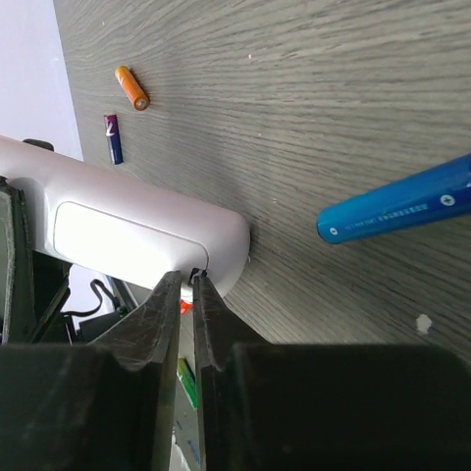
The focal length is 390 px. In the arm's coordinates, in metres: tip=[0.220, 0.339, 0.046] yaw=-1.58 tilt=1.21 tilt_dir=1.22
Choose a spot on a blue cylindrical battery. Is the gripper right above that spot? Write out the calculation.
Blue cylindrical battery: at (464, 185)
Going straight down, the gripper lands at: (252, 265)
Offset right in the image ≈ 0.072 m
Offset up in the image ≈ 0.068 m
Image right, in the arm's axes = (cos(yaw), sin(yaw)) = (cos(-1.58), sin(-1.58)) = (-0.009, -1.000)
Image up, in the arm's axes = (-sin(yaw), cos(yaw)) = (1.000, -0.009)
Move = offset right × image right + offset up × image up = 0.072 × (-0.009, -1.000) + 0.068 × (1.000, -0.009) = (0.067, -0.073) m
Goal = tip + move = (0.220, 0.339) + (0.067, -0.073) = (0.287, 0.266) m
Length of the move = √(0.067² + (-0.073)²) = 0.099 m
Lined up (within 0.02 m)? 0.099 ≥ 0.02, so no
